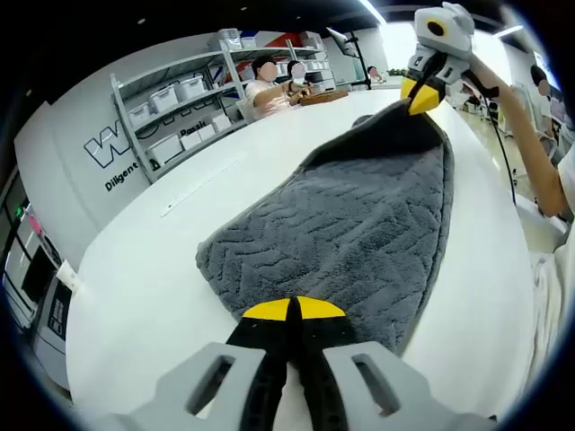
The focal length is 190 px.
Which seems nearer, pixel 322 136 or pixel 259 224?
pixel 259 224

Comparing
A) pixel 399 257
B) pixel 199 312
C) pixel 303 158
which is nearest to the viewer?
pixel 399 257

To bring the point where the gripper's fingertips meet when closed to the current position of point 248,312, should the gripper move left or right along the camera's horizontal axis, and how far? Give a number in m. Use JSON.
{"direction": "left", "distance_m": 0.020}

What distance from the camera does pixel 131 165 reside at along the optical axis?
68.48 inches

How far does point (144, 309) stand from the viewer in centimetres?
15.3

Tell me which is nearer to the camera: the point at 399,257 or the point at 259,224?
the point at 399,257

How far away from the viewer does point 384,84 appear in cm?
238.1

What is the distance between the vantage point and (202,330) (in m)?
0.12

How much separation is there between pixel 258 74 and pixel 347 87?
106.2cm

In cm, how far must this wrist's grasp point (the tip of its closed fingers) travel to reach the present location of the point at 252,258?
3.7

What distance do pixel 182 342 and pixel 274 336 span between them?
4.49 inches

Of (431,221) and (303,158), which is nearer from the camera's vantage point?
(431,221)

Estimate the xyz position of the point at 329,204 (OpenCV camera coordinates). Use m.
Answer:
(0.035, -0.010, 0.171)

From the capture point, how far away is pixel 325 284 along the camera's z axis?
4.57 inches

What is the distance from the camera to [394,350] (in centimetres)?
7.4

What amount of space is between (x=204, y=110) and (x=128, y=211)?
97.77 inches

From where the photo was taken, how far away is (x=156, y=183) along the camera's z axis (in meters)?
0.74

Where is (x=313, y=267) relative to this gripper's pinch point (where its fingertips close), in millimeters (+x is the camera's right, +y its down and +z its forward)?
(18, -14, 5)

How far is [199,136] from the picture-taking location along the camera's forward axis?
2.05 meters

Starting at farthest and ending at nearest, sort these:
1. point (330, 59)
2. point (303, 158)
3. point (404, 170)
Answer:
point (330, 59), point (303, 158), point (404, 170)

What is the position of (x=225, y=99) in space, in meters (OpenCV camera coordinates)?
(-1.066, -1.875, 2.521)

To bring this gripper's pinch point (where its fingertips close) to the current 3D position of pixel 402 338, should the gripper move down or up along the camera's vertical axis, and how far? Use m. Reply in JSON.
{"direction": "down", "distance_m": 0.021}

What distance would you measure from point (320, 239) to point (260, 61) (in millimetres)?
1776

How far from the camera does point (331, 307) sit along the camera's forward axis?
0.09 m

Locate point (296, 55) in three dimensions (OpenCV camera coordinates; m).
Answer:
(0.134, -3.596, 3.138)

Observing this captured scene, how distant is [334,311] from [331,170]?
16.6 centimetres

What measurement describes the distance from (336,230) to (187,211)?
29.1 cm
